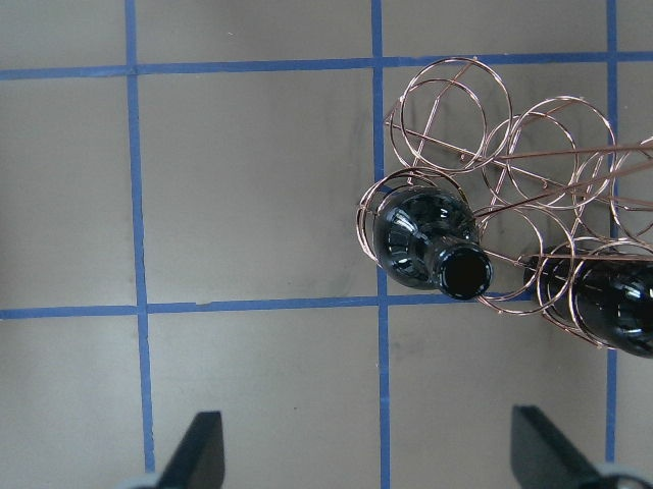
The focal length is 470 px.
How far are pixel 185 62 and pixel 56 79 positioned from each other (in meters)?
0.128

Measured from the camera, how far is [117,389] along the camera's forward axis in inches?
19.17

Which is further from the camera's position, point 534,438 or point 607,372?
point 607,372

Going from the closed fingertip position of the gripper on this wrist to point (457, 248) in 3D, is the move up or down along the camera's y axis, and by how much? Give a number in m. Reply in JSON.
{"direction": "up", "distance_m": 0.056}

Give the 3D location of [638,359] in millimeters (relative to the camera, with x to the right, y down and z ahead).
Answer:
(323, 120, 493)

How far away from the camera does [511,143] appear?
0.470 m

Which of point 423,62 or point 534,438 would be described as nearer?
point 534,438

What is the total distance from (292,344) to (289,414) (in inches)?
2.88

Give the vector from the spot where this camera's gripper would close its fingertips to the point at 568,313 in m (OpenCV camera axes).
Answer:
(0.189, 0.000, 0.237)

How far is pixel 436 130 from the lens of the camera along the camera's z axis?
474 mm

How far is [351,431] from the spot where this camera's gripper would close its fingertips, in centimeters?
36.1

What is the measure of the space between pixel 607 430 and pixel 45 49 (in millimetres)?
693

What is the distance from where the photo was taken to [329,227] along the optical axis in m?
0.480

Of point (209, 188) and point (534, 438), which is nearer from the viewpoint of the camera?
point (534, 438)

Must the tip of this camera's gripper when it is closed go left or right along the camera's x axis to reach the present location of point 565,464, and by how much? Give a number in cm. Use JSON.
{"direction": "right", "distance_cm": 4.4}

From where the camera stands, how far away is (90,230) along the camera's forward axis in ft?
1.563

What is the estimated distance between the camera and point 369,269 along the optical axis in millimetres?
483

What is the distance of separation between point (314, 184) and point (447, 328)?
200mm

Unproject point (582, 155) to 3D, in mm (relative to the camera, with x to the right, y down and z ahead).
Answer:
(256, -90, 478)

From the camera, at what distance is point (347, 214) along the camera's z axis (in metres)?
0.479

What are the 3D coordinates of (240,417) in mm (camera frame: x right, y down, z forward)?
(-91, 179, 491)

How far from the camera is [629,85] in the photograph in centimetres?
47.5

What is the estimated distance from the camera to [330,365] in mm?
489

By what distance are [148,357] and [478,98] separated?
1.391 ft

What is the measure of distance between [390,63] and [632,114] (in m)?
0.250
